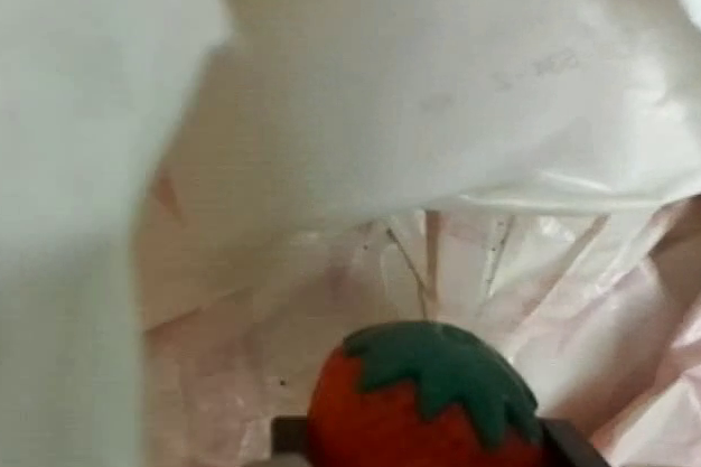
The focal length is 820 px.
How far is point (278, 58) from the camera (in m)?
0.163
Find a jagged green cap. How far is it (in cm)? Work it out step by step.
Location: (446, 366)
Edge pixels: (354, 333), (535, 417)
Size in pixels = √((535 − 354)² + (417 − 333)²) = 200 px
Real size ≈ 3.8 cm
Distance = focal length × real size ÷ size in pixels = 820 × 3.8 ÷ 200 = 15.6 cm
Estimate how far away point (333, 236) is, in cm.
20.6
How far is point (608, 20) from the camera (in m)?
0.169
